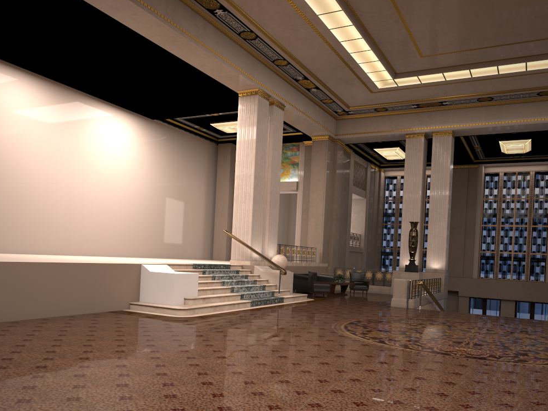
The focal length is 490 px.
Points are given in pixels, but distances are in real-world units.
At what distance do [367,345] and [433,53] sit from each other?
416 inches

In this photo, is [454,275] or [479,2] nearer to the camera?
[479,2]

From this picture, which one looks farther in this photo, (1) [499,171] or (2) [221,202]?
(1) [499,171]

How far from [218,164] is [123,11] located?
12045mm

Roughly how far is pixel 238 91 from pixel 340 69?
3302 mm

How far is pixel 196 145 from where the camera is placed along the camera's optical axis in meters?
21.8

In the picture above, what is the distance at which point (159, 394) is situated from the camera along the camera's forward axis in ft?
13.5

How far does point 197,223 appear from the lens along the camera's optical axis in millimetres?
21753

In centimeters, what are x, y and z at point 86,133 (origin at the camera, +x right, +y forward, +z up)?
(-623, 1650, 237)

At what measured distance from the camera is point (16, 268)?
787 centimetres

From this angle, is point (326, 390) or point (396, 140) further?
point (396, 140)

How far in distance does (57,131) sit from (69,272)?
818 centimetres

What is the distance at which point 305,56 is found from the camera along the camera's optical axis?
1512 centimetres

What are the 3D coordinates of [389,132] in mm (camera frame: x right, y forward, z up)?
(4589, 19674, 2877)

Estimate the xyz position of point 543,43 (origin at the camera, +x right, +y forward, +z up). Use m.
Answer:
(7.34, 13.75, 4.39)

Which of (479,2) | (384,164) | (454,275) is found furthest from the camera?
(384,164)

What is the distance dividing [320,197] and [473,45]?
8173mm

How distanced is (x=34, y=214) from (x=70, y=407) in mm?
12461

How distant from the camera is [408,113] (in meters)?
19.4

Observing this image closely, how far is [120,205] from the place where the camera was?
17708 millimetres

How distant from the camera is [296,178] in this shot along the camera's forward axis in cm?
2165

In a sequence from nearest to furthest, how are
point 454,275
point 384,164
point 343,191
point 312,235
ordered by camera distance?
1. point 312,235
2. point 343,191
3. point 454,275
4. point 384,164

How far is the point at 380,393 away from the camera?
14.7 feet
